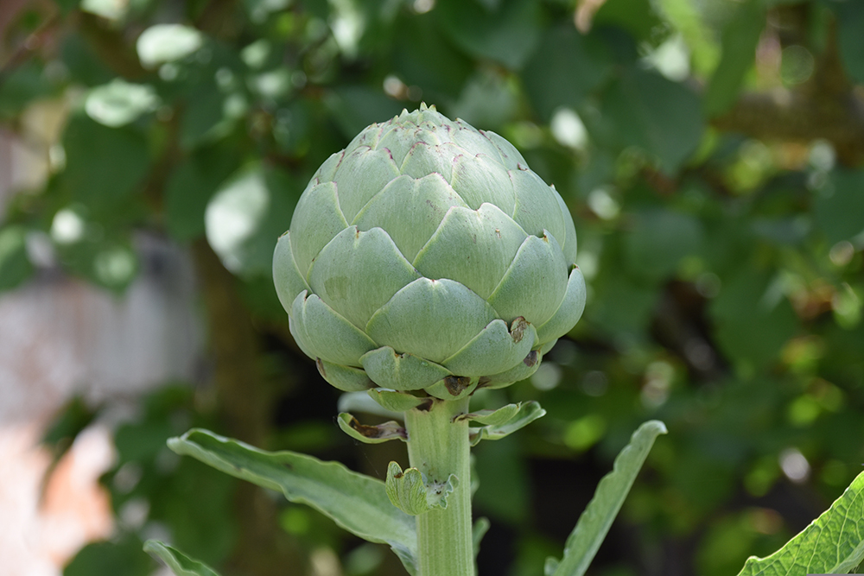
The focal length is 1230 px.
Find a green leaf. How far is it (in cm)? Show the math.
Location: (311, 486)
Edge pixels: (173, 438), (415, 531)
Size in the image = √((415 − 173)² + (531 − 438)²) = 259 px
Physical size ≈ 9.6 cm
Depth = focal length × physical size / size in the image = 1230 × 9.6 / 259 = 45.6 cm
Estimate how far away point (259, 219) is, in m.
0.69
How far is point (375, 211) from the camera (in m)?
0.39
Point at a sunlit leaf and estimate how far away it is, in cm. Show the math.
Location: (120, 103)
Edge pixels: (85, 108), (156, 97)
Size in the image = √((156 − 85)² + (108 − 97)²) = 72 px
Physical size ≈ 4.3 cm
Depth = focal length × physical size / size in the image = 1230 × 4.3 / 72 = 73.5 cm
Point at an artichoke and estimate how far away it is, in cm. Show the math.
Location: (428, 261)
Edge pixels: (273, 258), (579, 271)
Size in the image = √((579 − 273)² + (271 − 258)²) = 306 px
Physical size ≈ 9.7 cm
Depth = focal length × physical size / size in the image = 1230 × 9.7 / 306 = 39.0 cm
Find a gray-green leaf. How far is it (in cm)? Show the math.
Location: (416, 490)
Edge pixels: (386, 484), (447, 495)
Size in the image = √((447 − 386)² + (495 − 484)²) = 62 px
Physical size ≈ 2.0 cm
Depth = focal length × physical size / size in the image = 1230 × 2.0 / 62 = 39.7 cm
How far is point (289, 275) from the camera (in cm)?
41.2
